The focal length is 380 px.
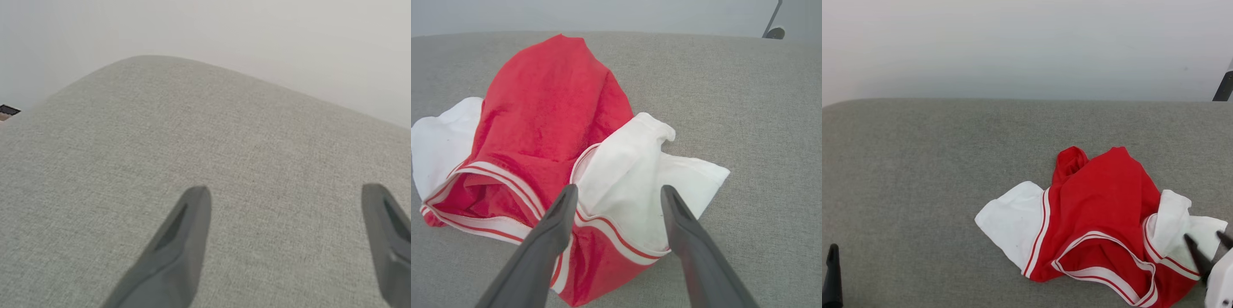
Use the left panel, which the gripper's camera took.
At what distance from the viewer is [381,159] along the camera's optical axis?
0.357 metres

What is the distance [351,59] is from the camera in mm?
610

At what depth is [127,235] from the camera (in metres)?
0.256

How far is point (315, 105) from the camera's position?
1.494ft

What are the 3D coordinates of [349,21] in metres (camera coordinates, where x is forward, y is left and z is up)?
(0.582, -0.229, 0.214)

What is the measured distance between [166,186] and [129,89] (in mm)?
166

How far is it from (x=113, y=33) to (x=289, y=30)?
1.078 feet

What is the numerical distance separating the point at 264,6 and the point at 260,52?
0.077m

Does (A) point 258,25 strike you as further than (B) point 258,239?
Yes

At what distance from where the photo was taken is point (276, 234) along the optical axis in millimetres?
262

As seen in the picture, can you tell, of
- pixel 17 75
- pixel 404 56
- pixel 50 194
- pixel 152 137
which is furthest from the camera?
pixel 17 75

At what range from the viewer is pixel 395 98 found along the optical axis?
615 mm

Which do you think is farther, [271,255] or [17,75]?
[17,75]

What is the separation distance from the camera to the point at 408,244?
0.237ft

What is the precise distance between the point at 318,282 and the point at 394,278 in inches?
6.90

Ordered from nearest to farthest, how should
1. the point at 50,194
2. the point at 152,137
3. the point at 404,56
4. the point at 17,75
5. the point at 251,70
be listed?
the point at 50,194 → the point at 152,137 → the point at 404,56 → the point at 251,70 → the point at 17,75

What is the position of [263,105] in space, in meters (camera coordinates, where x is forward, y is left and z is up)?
(0.424, -0.065, 0.054)

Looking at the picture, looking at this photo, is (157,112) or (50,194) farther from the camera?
(157,112)

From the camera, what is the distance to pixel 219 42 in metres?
0.683

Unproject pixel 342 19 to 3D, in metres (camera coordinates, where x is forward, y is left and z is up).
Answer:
(0.585, -0.217, 0.218)

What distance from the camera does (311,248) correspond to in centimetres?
25.5

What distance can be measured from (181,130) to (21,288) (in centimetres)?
17.9

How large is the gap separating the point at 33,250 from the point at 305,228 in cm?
17.1
